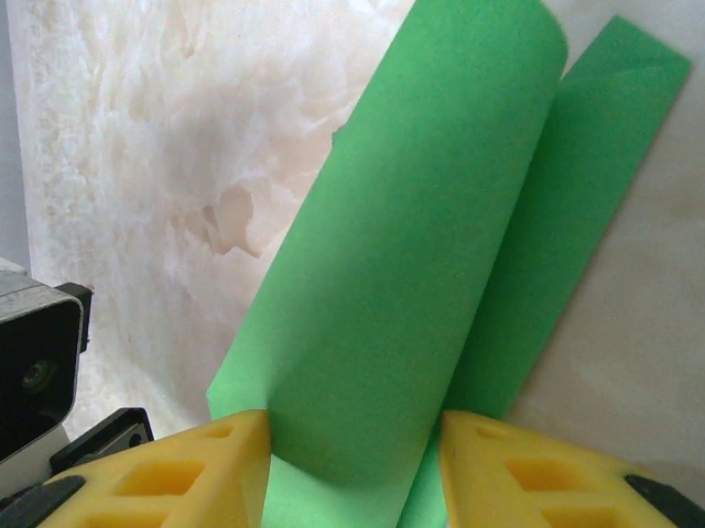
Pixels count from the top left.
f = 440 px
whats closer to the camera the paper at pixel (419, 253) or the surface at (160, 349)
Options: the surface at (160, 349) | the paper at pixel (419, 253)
the paper at pixel (419, 253)
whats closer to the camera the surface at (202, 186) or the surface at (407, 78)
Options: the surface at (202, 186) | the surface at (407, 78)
the surface at (407, 78)
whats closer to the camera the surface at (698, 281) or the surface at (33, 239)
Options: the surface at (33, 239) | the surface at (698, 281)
the surface at (698, 281)
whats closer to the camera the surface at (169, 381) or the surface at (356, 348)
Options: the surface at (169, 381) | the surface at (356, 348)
the surface at (356, 348)
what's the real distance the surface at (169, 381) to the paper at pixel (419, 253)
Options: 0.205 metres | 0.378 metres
0.205 metres
